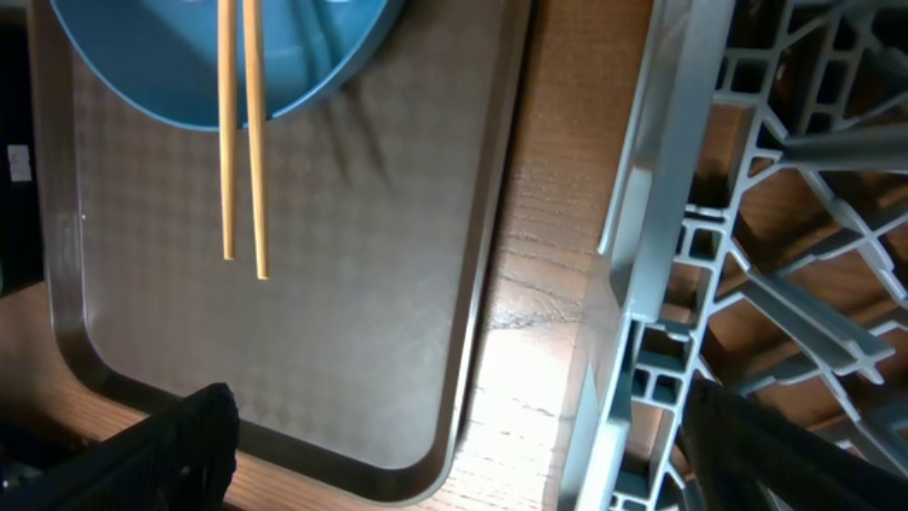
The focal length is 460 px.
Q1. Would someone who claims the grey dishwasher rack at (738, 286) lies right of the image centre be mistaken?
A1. No.

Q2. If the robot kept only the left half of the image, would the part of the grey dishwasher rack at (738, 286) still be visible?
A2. No.

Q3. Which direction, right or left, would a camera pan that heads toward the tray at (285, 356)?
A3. Left.

